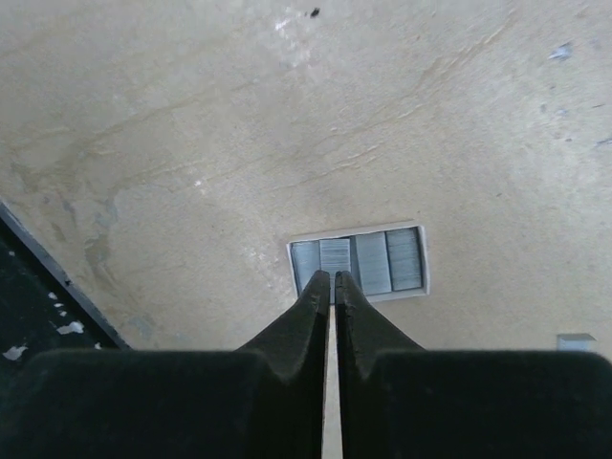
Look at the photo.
farther item, the spot at pixel <370, 34> vs the spot at pixel <209, 294>	spot at pixel <209, 294>
distance between the spot at pixel <8, 378> and the spot at pixel <436, 229> (inches)	8
the spot at pixel <370, 34> ↔ the spot at pixel <117, 126> distance (inches)	4
lens-to-spot at pixel <117, 126> distance (inches)	7
range to the spot at pixel <8, 378> (inches)	8
the spot at pixel <257, 70> camera range (inches)	7
the spot at pixel <208, 39> distance to camera (inches)	7
